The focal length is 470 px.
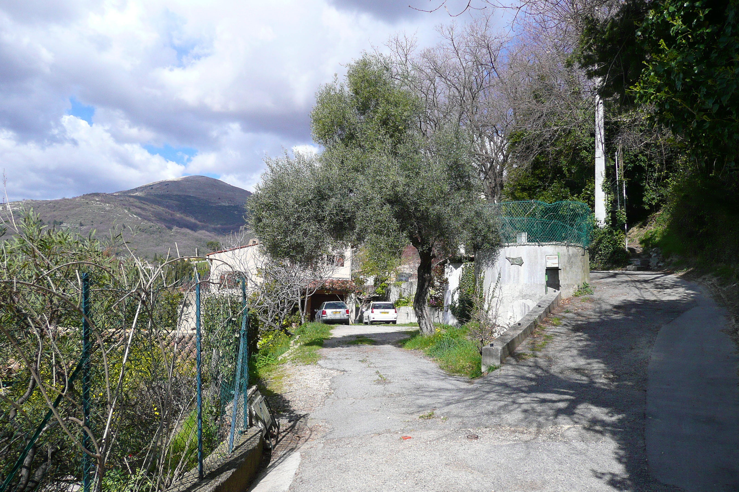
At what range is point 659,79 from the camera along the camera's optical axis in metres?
4.50

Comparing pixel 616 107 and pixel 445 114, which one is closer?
pixel 616 107

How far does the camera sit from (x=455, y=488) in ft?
12.8

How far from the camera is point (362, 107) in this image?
565 inches

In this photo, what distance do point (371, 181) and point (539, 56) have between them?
1058cm

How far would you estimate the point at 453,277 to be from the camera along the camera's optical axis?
62.0 feet

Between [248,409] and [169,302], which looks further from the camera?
[248,409]

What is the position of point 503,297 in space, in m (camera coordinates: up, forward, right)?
(-1.37, 12.45, 3.59)

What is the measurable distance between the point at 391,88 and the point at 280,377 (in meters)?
9.33

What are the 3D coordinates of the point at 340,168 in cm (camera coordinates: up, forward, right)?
(205, 1235, -77)

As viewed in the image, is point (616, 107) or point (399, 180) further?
point (399, 180)

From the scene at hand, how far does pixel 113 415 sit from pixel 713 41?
5711 millimetres

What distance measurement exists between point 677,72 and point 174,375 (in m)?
5.03

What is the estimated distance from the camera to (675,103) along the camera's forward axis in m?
4.32

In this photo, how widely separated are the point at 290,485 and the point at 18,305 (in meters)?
2.91

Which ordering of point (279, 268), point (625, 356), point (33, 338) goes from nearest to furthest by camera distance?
point (33, 338), point (625, 356), point (279, 268)

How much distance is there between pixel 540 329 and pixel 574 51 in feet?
18.8

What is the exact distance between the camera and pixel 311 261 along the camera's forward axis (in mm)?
12836

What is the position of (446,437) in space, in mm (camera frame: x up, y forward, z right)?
(-2109, 5109, 849)

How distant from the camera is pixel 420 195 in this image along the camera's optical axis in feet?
36.6

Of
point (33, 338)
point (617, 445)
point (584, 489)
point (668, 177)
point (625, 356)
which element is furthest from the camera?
point (668, 177)

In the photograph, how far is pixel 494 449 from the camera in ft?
15.3

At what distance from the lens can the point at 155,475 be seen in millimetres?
3725
